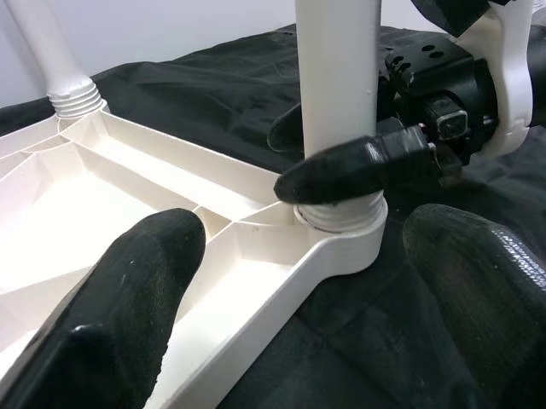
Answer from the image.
Q1. Distance of the spot at pixel (175, 219) from camera < 50 mm?
A1. no

Q2. How distant is the spot at pixel (175, 219) from the spot at pixel (485, 188), in mm? A rough figure will do.
A2. around 175 mm

Q3. Is it the spot at pixel (471, 279) or the spot at pixel (320, 312) that's closer to the camera?
A3. the spot at pixel (471, 279)

Q4. Are the camera and the spot at pixel (485, 188) less than 100 mm apart?
A4. no

Q5. Tell me how far it is between the spot at pixel (471, 279) and the spot at pixel (165, 244). Measure in mm. A rough figure will do.
A5. around 62 mm

Q6. Which object has the greater depth, the spot at pixel (165, 244) or the spot at pixel (438, 102)?
A6. the spot at pixel (438, 102)

Q7. What's the distance between the spot at pixel (320, 312) and the spot at pixel (429, 54), in mm? A rough figure will do.
A7. around 122 mm

Q8. Find the depth of the spot at pixel (429, 54). Measure in mm. A rough figure will do.
A8. around 150 mm

